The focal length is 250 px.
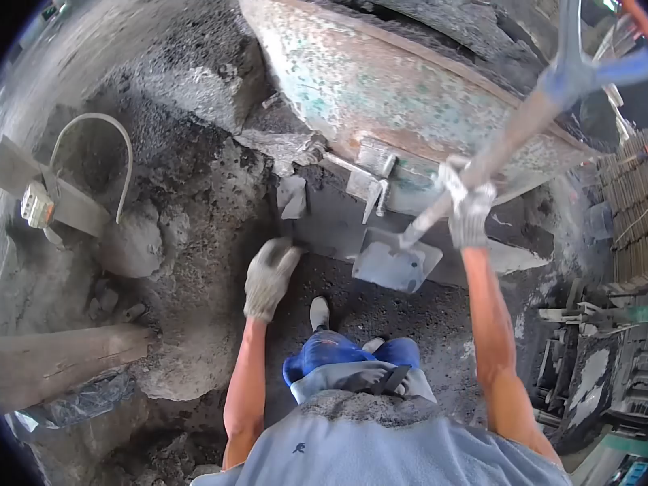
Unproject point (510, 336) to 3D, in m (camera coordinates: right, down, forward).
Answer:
(0.286, 0.147, 0.286)

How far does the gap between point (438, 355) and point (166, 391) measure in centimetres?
141.1

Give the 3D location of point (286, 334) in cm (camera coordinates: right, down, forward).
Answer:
(-20.6, 49.3, 126.9)

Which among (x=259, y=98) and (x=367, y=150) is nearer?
(x=367, y=150)

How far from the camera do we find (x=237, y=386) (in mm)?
340

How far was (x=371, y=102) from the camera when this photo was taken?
41.3 cm

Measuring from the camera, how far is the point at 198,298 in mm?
709

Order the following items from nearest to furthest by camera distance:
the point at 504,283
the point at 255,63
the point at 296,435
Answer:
the point at 296,435 < the point at 255,63 < the point at 504,283

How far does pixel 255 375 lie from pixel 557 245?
213.6cm

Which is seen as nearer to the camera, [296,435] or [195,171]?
[296,435]

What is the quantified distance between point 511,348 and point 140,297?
87.8cm

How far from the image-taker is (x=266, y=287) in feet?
1.28

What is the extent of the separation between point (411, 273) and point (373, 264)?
0.426 feet

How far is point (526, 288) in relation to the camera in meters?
1.25

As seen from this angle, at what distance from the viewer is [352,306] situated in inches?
52.35

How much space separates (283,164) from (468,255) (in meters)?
0.64

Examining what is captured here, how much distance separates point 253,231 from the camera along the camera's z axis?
3.021 ft

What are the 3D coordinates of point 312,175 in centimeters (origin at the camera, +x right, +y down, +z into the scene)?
(-3.9, -22.2, 80.4)

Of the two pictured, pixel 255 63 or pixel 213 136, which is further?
pixel 213 136

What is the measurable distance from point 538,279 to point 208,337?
198.7cm

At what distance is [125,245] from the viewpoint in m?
0.49

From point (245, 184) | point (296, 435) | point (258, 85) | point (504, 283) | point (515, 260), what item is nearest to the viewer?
point (296, 435)

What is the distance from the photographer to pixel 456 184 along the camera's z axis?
31.3cm
